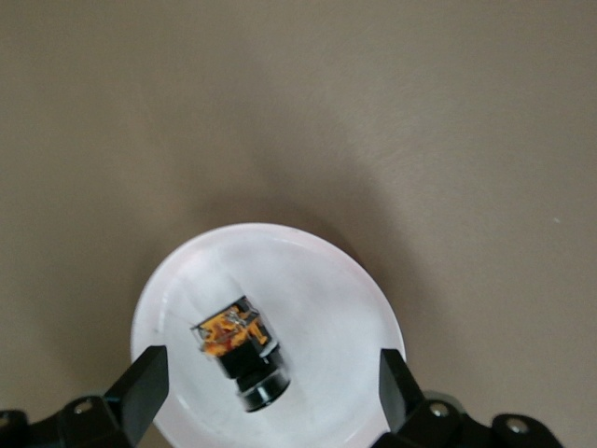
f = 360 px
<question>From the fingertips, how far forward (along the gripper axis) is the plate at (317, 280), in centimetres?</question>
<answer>7.4 centimetres from the fingertips.</answer>
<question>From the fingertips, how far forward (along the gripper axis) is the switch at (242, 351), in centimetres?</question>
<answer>5.8 centimetres from the fingertips.</answer>
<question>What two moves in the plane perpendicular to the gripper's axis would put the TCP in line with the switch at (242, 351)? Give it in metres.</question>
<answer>Move 0.025 metres left and 0.025 metres down.</answer>
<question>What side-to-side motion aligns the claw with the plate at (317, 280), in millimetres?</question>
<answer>Around 22 millimetres right.</answer>
